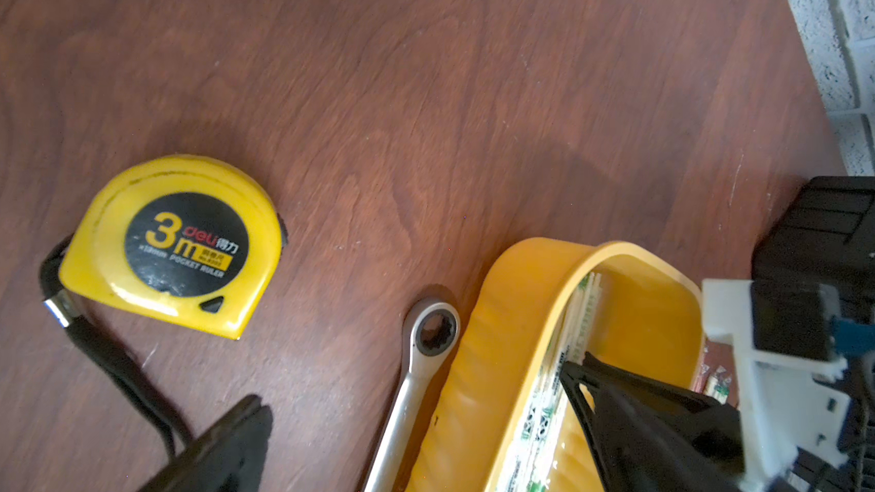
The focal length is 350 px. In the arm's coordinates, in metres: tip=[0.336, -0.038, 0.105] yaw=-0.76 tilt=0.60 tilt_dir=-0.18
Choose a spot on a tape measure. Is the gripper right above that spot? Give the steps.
Tape measure: at (175, 247)
Spot straight below the gripper: (348, 284)
Error right in the image ~ -0.064 m
Error up in the image ~ 0.033 m
Image right, in the arm's axes = (cos(yaw), sin(yaw)) = (cos(-0.76), sin(-0.76)) = (0.725, -0.689)
Image up, in the arm's axes = (-sin(yaw), cos(yaw)) = (0.689, 0.725)
Move = error right * image right + error up * image up = -0.064 * (0.725, -0.689) + 0.033 * (0.689, 0.725) = (-0.024, 0.068) m
New position = tip + move = (0.336, -0.038) + (-0.024, 0.068) = (0.312, 0.030) m
Distance to move = sqrt((-0.024)**2 + 0.068**2) = 0.072 m
Lined up (within 0.02 m)? 0.072 >= 0.02, so no
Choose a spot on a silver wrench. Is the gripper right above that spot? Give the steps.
Silver wrench: at (432, 324)
Spot straight below the gripper: (348, 284)
Error right in the image ~ 0.046 m
Error up in the image ~ -0.031 m
Image right, in the arm's axes = (cos(yaw), sin(yaw)) = (cos(-0.76), sin(-0.76)) = (0.725, -0.689)
Image up, in the arm's axes = (-sin(yaw), cos(yaw)) = (0.689, 0.725)
Move = error right * image right + error up * image up = 0.046 * (0.725, -0.689) + (-0.031) * (0.689, 0.725) = (0.012, -0.054) m
New position = tip + move = (0.336, -0.038) + (0.012, -0.054) = (0.348, -0.092) m
Distance to move = sqrt(0.012**2 + (-0.054)**2) = 0.055 m
Lined up (within 0.02 m)? 0.055 >= 0.02, so no
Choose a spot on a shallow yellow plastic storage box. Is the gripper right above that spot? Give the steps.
Shallow yellow plastic storage box: at (648, 336)
Spot straight below the gripper: (348, 284)
Error right in the image ~ 0.190 m
Error up in the image ~ -0.058 m
Image right, in the arm's axes = (cos(yaw), sin(yaw)) = (cos(-0.76), sin(-0.76)) = (0.725, -0.689)
Image up, in the arm's axes = (-sin(yaw), cos(yaw)) = (0.689, 0.725)
Move = error right * image right + error up * image up = 0.190 * (0.725, -0.689) + (-0.058) * (0.689, 0.725) = (0.098, -0.173) m
New position = tip + move = (0.336, -0.038) + (0.098, -0.173) = (0.434, -0.211) m
Distance to move = sqrt(0.098**2 + (-0.173)**2) = 0.199 m
Lined up (within 0.02 m)? 0.199 >= 0.02, so no
